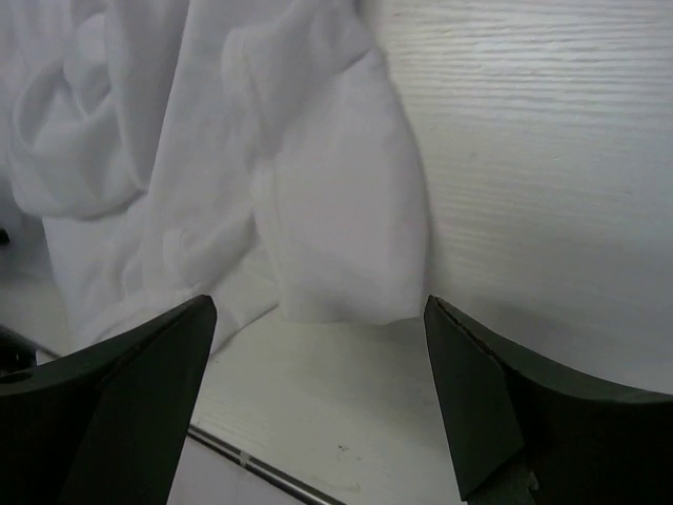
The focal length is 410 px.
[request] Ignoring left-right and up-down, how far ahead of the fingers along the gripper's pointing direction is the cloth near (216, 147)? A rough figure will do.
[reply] 5 in
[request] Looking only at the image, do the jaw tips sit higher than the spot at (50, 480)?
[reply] yes
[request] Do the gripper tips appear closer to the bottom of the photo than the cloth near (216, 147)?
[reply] yes
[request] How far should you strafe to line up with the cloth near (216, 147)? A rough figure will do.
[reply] left: 3 in
